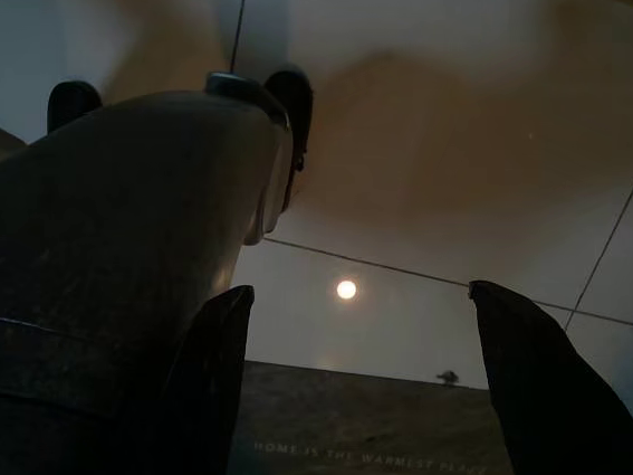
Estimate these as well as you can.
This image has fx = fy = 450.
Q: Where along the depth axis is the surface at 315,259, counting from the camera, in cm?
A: 63.9 centimetres.
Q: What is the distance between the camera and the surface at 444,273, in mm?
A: 644 millimetres.
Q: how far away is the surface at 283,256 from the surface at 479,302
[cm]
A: 53.9 centimetres.
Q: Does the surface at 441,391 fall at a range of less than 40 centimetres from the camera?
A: No.
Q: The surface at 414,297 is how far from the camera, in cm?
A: 65.9 centimetres.
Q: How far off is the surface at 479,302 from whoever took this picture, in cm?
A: 10.6 centimetres.
